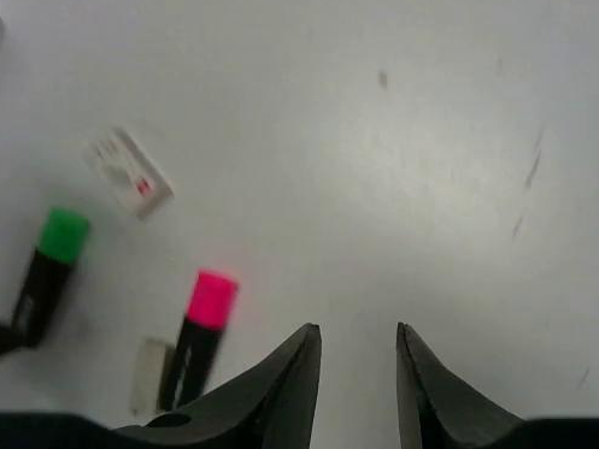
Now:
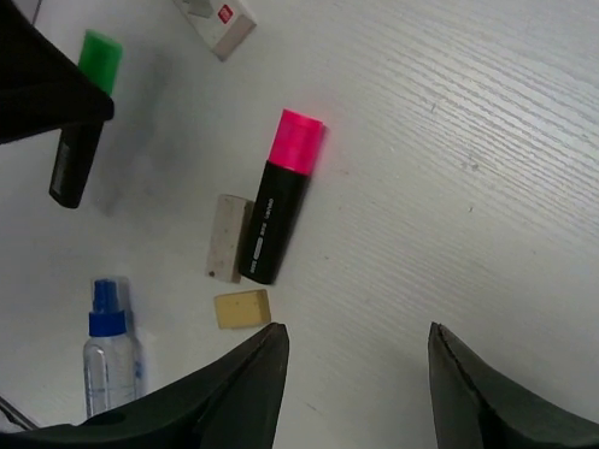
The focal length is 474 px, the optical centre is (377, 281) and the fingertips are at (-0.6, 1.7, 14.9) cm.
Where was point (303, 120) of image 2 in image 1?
[217, 282]
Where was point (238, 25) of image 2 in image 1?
[155, 196]
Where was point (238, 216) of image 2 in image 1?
[158, 361]
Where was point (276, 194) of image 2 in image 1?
[194, 344]
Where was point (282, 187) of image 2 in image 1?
[199, 339]
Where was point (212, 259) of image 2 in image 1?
[135, 400]
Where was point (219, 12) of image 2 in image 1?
[138, 184]
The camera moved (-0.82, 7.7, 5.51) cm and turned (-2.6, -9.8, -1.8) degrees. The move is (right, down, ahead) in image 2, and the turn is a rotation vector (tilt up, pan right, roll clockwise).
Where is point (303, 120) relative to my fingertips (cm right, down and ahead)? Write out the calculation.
In image 1: (217, 282)
Lens distortion: small
Without the rotation = (217, 282) rotated by (2.6, 9.8, 1.8) degrees = (303, 257)
Disparity in y = 257 - 120 = 137 px
Pixels from centre = 257 - 281 = -24 px
Depth = (focal length × move down - pixels from centre × move ahead) / disparity = (474 × 7.7 - (-24) × 5.51) / 137 = (3649.8 - (-132.24)) / 137 = 3782.04 / 137 = 27.6 cm
Right of the camera = (x - centre x) × depth / focal length = (303 - 377) × 27.6 / 474 = -4.3 cm
Down from the camera = (y - centre y) × depth / focal length = (120 - 281) × 27.6 / 474 = -9.4 cm
From the fingertips = (right, down, depth) - fingertips = (-4.3, -9.4, 27.6) - (-0.6, 1.7, 14.9) = (-3.7, -11.1, 12.7) cm
Between the fingers? no
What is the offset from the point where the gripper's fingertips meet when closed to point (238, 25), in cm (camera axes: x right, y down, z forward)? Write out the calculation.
In image 1: (155, 196)
Lens distortion: small
Without the rotation = (155, 196) rotated by (2.6, 9.8, 1.8) degrees = (249, 174)
Disparity in y = 174 - 25 = 149 px
Pixels from centre = 174 - 281 = -107 px
Depth = (focal length × move down - pixels from centre × move ahead) / disparity = (474 × 7.7 - (-107) × 5.51) / 149 = (3649.8 - (-589.57)) / 149 = 4239.37 / 149 = 28.5 cm
Right of the camera ≈ -8.5 cm
Down from the camera ≈ -15.6 cm
From the fingertips = (right, down, depth) - fingertips = (-8.5, -15.6, 28.5) - (-0.6, 1.7, 14.9) = (-7.9, -17.3, 13.6) cm
Between the fingers? no
